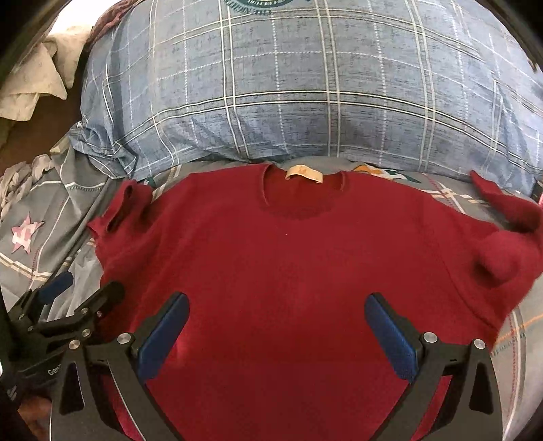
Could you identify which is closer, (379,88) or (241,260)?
(241,260)

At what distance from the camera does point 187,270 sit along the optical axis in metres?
0.168

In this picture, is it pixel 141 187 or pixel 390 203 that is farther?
pixel 141 187

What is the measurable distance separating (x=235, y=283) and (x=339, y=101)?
263 mm

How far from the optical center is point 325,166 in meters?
0.278

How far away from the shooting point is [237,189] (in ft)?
0.789

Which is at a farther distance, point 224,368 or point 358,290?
point 358,290

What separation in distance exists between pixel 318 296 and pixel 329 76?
277 mm

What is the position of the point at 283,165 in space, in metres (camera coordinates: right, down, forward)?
(0.012, -0.097, 0.291)

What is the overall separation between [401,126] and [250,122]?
0.225 m

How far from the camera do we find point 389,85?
0.678ft

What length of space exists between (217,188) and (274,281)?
145 millimetres

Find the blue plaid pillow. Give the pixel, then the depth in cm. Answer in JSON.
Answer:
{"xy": [305, 85], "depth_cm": 23.5}

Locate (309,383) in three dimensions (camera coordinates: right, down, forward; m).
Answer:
(0.021, 0.094, 0.103)

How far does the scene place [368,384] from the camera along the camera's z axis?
9.4 centimetres

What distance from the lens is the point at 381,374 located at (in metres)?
0.096

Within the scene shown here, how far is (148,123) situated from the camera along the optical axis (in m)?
0.292

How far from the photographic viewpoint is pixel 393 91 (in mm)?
209
